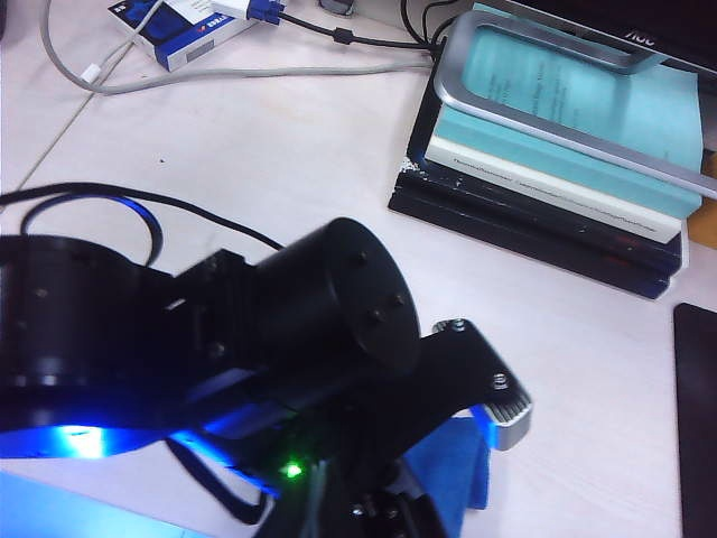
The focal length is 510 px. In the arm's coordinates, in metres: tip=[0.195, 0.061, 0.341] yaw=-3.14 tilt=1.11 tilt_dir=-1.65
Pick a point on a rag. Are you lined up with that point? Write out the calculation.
Rag: pixel (454, 472)
Going straight down, the gripper lands: below the image
Gap right in the image ≈ 0.115 m
Gap up in the image ≈ 0.049 m
Image right, in the arm's axes = (cos(yaw), sin(yaw)) = (cos(-3.14), sin(-3.14)) = (-1.000, -0.002)
Image up, in the arm's axes = (-sin(yaw), cos(yaw)) = (0.002, -1.000)
Move = gap right × image right + gap up × image up = 0.115 × (-1.000, -0.002) + 0.049 × (0.002, -1.000) = (-0.115, -0.049) m
New position = tip + move = (0.195, 0.061) + (-0.115, -0.049) = (0.080, 0.012) m
Distance to move = √((-0.115)² + (-0.049)²) = 0.125 m
Lined up (within 0.02 m)? 0.125 ≥ 0.02, so no
